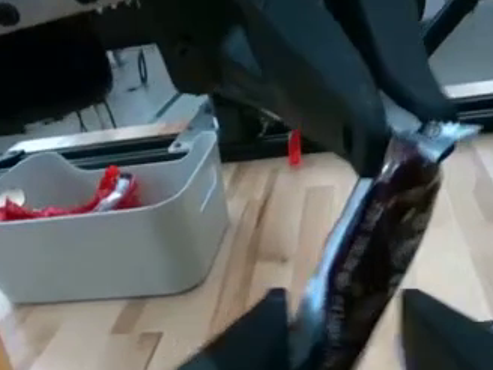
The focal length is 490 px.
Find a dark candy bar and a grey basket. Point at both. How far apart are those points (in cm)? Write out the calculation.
Dark candy bar: at (382, 221), depth ~ 7.9 cm
Grey basket: at (122, 254), depth ~ 35.3 cm
Gap in the image plane ~ 14.5 cm
Depth gap = 35.3 - 7.9 = 27.4 cm
Total distance = sqrt(gap in the image plane**2 + depth gap**2) = sqrt(14.5**2 + 27.4**2) = 31.0 cm
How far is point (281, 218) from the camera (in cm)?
45.4
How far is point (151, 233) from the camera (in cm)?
34.0
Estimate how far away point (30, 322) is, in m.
0.38
